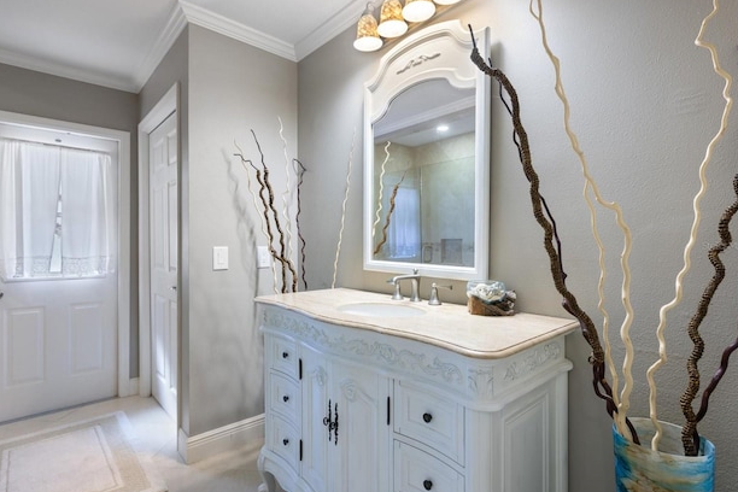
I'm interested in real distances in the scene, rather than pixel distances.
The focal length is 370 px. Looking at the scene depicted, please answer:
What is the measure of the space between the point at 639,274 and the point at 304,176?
1.88 meters

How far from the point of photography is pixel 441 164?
1.61 m

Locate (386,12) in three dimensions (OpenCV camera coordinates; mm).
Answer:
(79, -1066, 1688)

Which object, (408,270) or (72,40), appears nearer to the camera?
(408,270)

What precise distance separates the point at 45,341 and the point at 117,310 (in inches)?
18.4

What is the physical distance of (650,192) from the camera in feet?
3.60

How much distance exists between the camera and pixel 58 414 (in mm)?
2558

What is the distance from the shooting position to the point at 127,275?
2849 millimetres

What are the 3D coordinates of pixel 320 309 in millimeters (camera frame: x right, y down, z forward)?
(-190, 246, 1429)

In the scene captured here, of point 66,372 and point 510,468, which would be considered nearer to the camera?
point 510,468

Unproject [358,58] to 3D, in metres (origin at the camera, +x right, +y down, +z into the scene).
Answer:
(-0.06, -1.04, 2.04)

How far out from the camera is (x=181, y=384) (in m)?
2.09

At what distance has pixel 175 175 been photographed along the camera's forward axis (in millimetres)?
2353

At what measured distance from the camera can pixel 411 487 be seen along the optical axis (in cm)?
108

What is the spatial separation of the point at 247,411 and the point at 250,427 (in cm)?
9

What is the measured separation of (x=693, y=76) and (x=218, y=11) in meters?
2.12

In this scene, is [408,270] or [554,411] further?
[408,270]

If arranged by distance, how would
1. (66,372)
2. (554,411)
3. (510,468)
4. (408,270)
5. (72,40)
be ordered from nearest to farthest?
(510,468) → (554,411) → (408,270) → (72,40) → (66,372)

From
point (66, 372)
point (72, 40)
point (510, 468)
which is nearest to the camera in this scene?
point (510, 468)

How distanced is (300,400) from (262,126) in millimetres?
1650

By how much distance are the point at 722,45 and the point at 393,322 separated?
1164mm

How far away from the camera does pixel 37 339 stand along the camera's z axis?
2.56 meters

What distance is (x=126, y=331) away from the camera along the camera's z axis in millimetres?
2867
